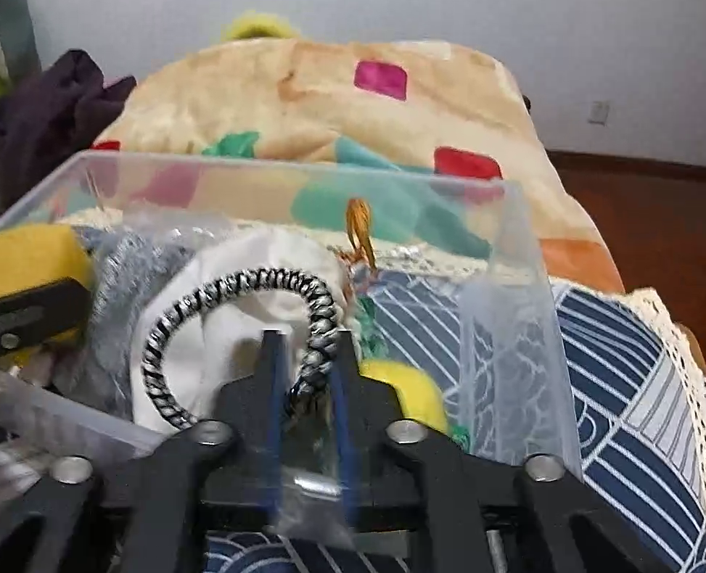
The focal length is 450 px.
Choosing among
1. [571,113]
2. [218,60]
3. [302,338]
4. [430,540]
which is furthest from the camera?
[571,113]

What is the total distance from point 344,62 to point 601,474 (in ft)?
2.216

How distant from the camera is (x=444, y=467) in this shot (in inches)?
2.87

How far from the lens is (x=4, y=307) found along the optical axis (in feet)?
0.352

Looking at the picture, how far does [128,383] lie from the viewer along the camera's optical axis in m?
0.146

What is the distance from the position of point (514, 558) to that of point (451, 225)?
182mm

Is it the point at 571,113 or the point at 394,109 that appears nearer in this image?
the point at 394,109

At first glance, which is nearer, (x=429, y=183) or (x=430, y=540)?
(x=430, y=540)

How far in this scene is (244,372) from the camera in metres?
0.123

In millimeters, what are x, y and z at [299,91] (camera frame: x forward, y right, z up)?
(607, -74, 282)

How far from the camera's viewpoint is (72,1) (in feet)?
3.708

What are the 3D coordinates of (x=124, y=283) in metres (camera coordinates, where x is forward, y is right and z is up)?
(0.150, -0.083, 0.000)

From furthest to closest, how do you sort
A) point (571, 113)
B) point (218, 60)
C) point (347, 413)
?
point (571, 113)
point (218, 60)
point (347, 413)

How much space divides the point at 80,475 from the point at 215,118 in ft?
2.041

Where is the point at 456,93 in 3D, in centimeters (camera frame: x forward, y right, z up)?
(65.4, 17.1, 30.1)

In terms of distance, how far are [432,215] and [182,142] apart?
0.471 meters

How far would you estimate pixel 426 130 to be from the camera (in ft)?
1.839

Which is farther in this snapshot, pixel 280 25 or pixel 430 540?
pixel 280 25

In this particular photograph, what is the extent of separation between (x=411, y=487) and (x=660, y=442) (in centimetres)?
16.6

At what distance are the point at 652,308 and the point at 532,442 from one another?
0.677 ft

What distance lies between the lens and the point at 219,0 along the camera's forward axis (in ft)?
3.929

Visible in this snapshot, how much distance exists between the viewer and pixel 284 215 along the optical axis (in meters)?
0.230

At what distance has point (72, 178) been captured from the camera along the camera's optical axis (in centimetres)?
22.1
